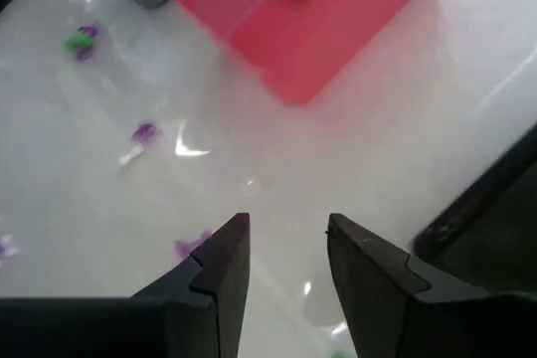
Q1. In the image from the wrist camera, what shift lines the gripper up on the pink bin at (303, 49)? (Unit: inches) Return JSON. Use signs: + is right and down.
A1. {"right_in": 0.5, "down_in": -2.3}

Q2. The pink bin: how far in front of the fingers, along the direction the hand points? (Unit: inches) Return JSON.
A2. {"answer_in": 4.3}

